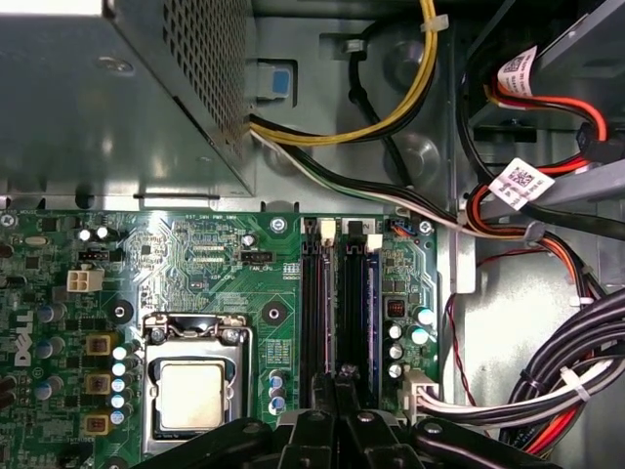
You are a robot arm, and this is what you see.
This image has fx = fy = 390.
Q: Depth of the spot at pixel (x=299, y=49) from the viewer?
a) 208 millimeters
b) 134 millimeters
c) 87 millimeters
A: a) 208 millimeters
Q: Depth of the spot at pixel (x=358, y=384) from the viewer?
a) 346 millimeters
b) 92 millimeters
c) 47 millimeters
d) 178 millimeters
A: d) 178 millimeters
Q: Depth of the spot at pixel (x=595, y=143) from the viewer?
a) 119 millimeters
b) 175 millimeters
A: a) 119 millimeters
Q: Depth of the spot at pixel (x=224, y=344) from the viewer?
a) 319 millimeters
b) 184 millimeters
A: b) 184 millimeters
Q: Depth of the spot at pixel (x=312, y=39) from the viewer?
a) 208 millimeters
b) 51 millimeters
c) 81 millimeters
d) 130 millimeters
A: a) 208 millimeters
